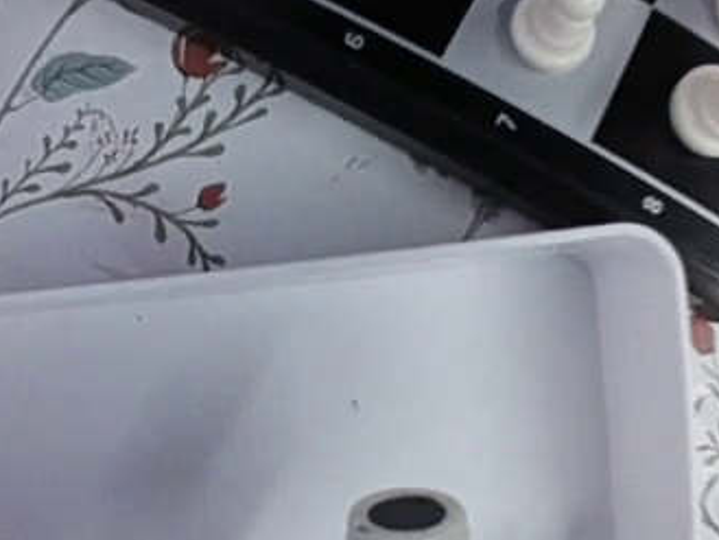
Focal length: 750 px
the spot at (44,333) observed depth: 14.3 cm
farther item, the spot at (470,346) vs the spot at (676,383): The spot at (470,346)
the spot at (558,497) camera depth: 14.4 cm
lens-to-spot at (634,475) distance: 13.4 cm
